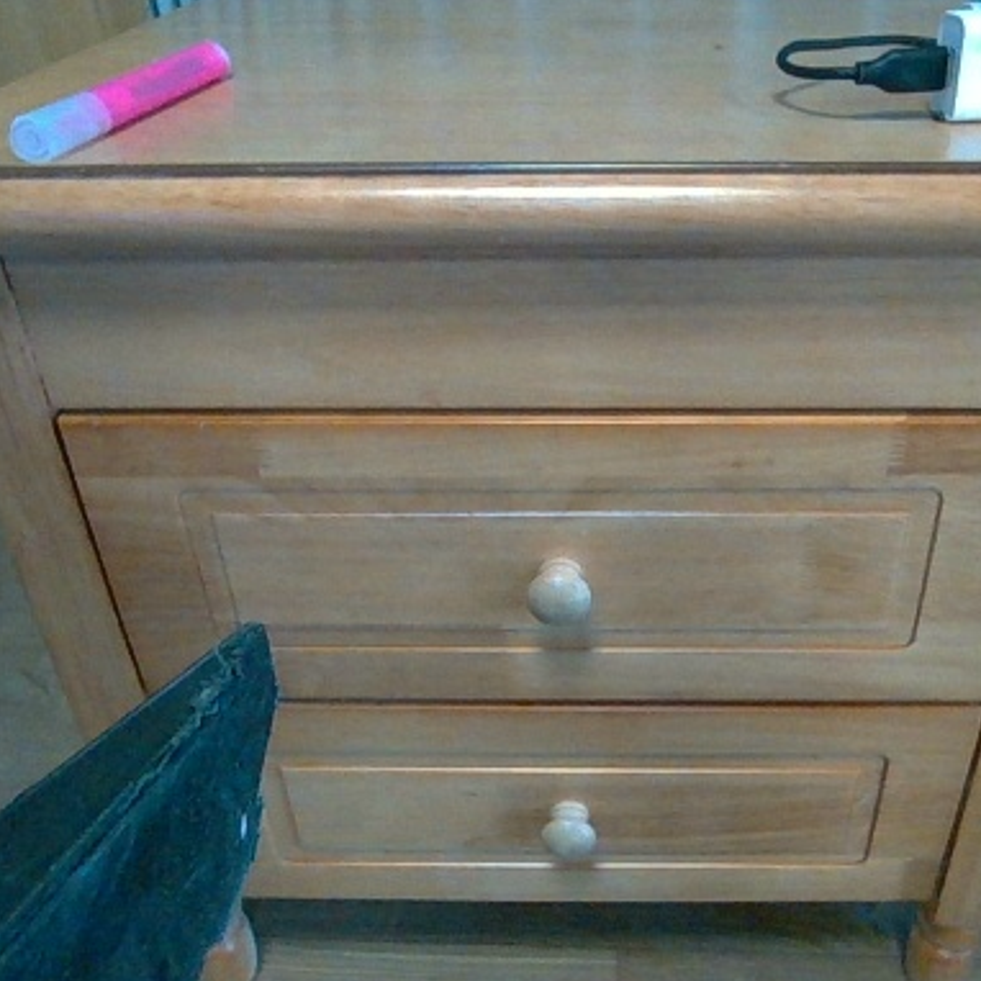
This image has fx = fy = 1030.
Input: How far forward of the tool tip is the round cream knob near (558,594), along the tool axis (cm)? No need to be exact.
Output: 24 centimetres along the approach axis.
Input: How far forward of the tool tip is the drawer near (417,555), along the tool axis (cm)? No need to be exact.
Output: 25 centimetres along the approach axis.
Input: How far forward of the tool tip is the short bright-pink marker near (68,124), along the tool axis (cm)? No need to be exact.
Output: 26 centimetres along the approach axis.
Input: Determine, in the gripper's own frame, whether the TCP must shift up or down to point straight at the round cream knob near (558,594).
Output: Shift down.
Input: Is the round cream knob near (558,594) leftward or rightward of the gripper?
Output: The answer is left.
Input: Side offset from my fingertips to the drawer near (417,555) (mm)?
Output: 78 millimetres to the left.
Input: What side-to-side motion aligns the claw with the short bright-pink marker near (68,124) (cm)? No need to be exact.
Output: About 18 centimetres to the left.
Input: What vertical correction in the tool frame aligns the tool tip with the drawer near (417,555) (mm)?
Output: The gripper should go 179 millimetres down.
